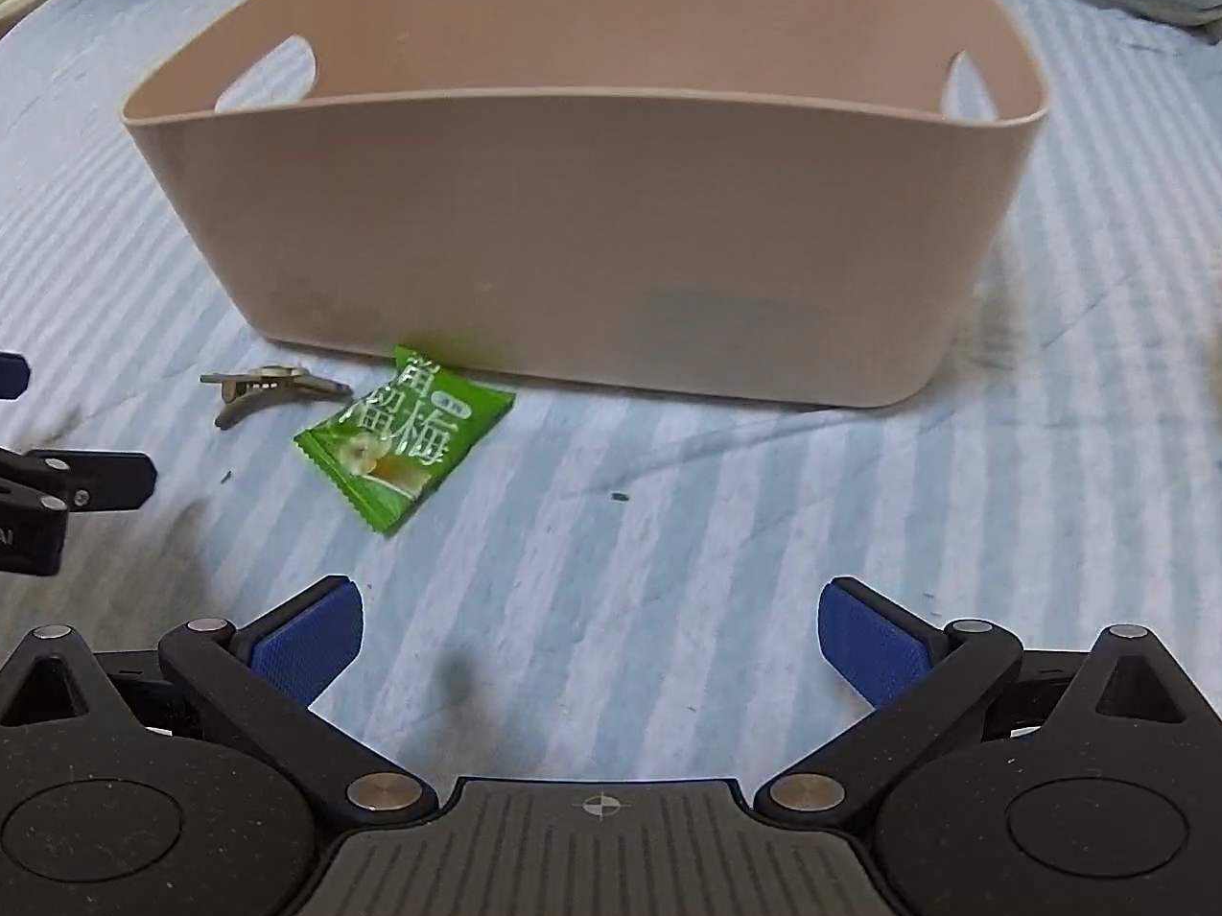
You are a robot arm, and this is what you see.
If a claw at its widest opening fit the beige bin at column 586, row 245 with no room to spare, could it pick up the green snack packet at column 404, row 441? Yes
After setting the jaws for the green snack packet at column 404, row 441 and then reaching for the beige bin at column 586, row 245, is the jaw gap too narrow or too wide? Too narrow
